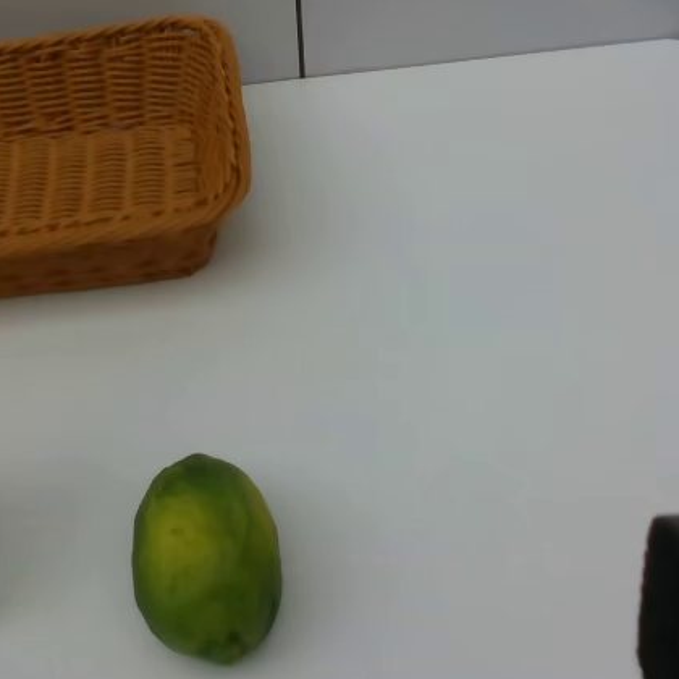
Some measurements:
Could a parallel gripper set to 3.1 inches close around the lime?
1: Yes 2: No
1
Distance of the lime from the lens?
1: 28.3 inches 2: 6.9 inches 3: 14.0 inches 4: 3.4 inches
3
